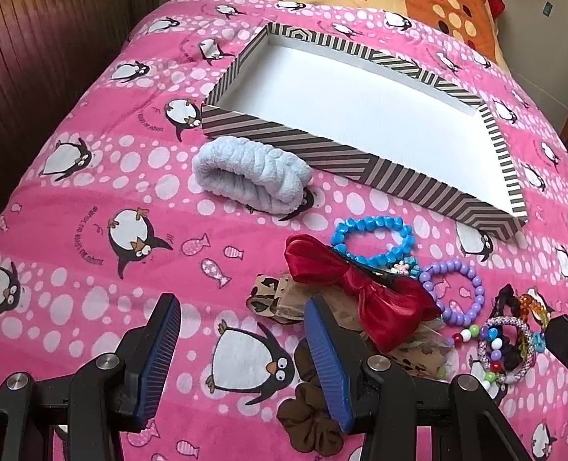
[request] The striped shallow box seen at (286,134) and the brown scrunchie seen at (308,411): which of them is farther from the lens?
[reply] The farther one is the striped shallow box.
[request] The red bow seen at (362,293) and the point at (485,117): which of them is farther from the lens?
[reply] The farther one is the point at (485,117).
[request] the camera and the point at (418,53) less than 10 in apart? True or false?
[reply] False.
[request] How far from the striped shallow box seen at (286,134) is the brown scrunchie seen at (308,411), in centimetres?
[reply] approx 19.9 cm
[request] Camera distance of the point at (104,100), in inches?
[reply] It's 10.6 in away.
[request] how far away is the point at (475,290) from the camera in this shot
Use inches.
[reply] Its depth is about 9.2 in.
